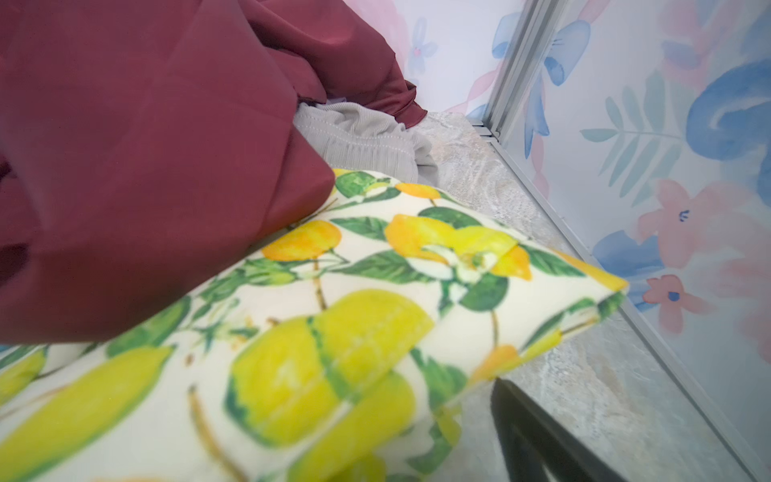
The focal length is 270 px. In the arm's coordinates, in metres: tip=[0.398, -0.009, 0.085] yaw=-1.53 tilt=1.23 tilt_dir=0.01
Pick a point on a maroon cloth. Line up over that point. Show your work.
Maroon cloth: pixel (159, 163)
Going straight down, the gripper lands at: (352, 437)
Gap right in the image ≈ -0.048 m
Gap up in the image ≈ 0.024 m
Image right, in the arm's axes = (cos(yaw), sin(yaw)) = (cos(-1.53), sin(-1.53)) = (0.041, -0.999)
Image up, in the arm's axes = (-sin(yaw), cos(yaw)) = (0.999, 0.041)
Move = gap right · image right + gap up · image up = -0.048 · (0.041, -0.999) + 0.024 · (0.999, 0.041) = (0.022, 0.049) m
Target = tip + move = (0.398, -0.009) + (0.022, 0.049) = (0.420, 0.040) m
Length of the move = √(0.022² + 0.049²) = 0.054 m
Already lined up (within 0.02 m)? 0.054 ≥ 0.02, so no
